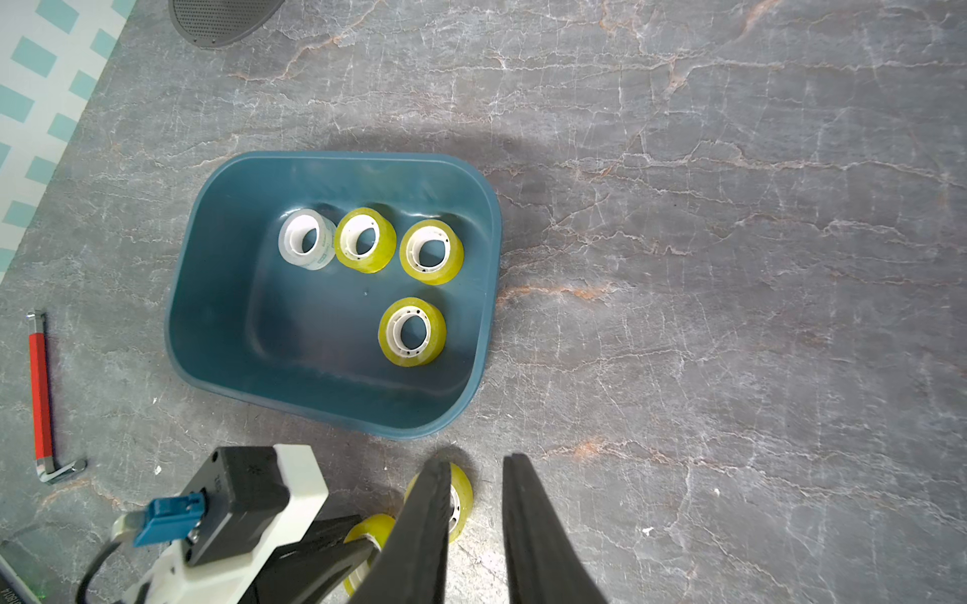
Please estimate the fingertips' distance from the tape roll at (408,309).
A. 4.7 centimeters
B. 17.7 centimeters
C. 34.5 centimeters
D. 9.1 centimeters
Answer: B
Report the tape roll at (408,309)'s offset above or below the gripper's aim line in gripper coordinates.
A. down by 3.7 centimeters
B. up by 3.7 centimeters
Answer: A
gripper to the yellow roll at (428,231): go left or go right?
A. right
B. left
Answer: B
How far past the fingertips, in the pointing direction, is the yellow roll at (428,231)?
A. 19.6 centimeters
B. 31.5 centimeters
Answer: A
